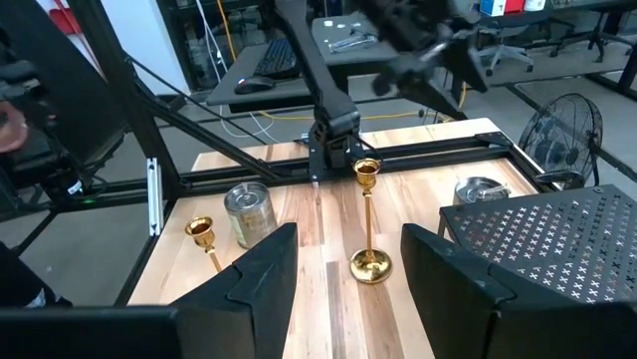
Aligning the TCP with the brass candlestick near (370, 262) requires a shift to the right.
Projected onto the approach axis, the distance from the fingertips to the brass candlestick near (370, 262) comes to 329 mm.
